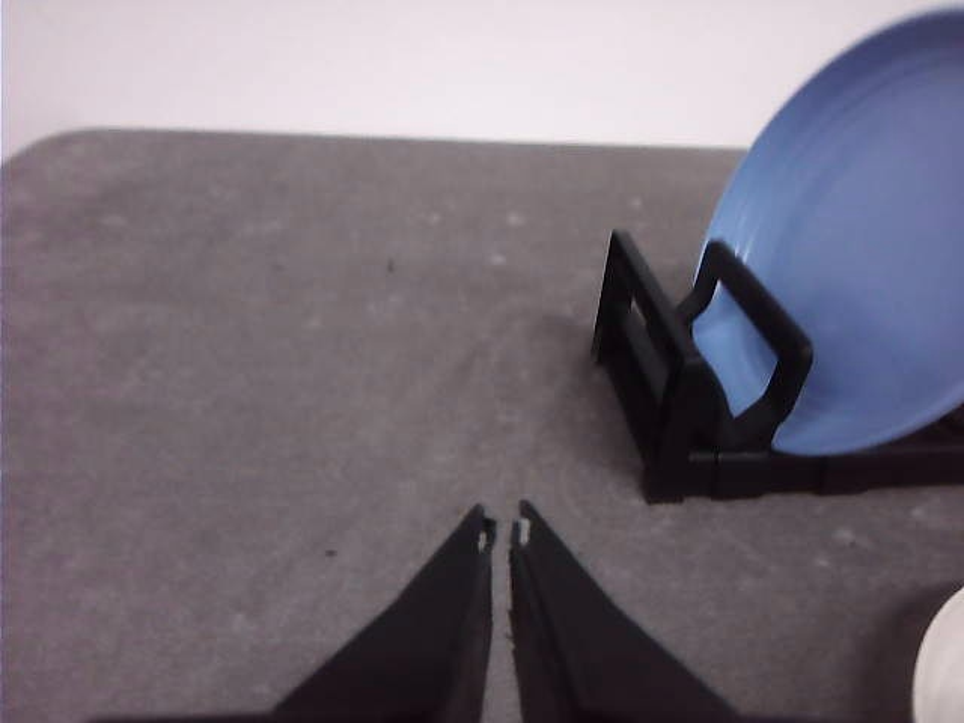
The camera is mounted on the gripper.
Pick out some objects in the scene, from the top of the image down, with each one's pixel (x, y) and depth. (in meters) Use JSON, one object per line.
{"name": "blue plate", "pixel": [848, 207], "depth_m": 0.339}
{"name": "black dish rack", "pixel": [678, 417], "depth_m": 0.282}

